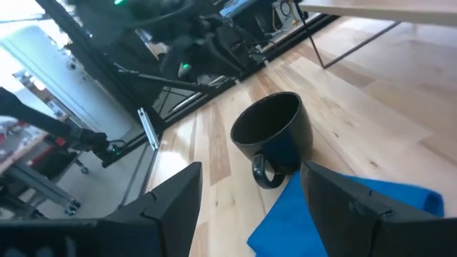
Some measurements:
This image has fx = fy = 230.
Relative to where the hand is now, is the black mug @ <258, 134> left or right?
Right
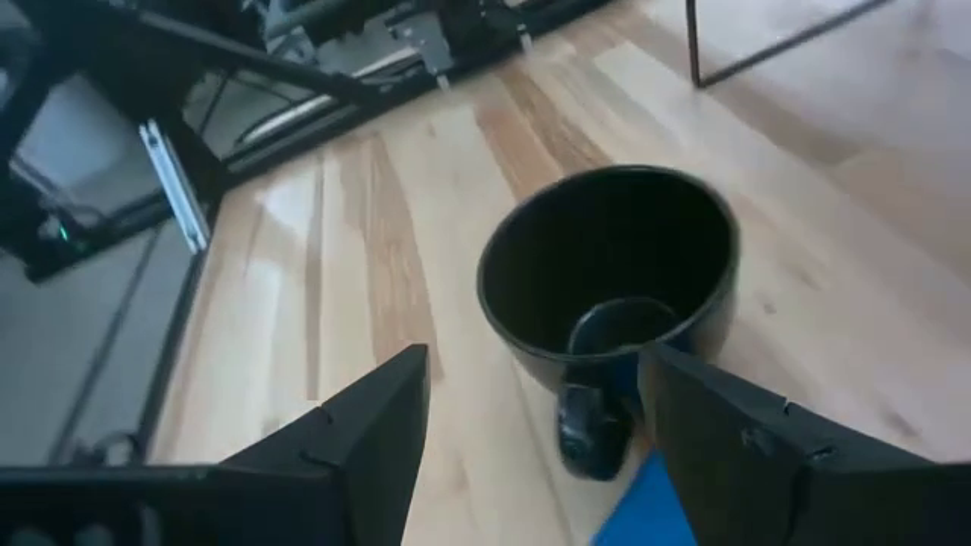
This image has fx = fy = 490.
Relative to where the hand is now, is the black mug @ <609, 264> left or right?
Right
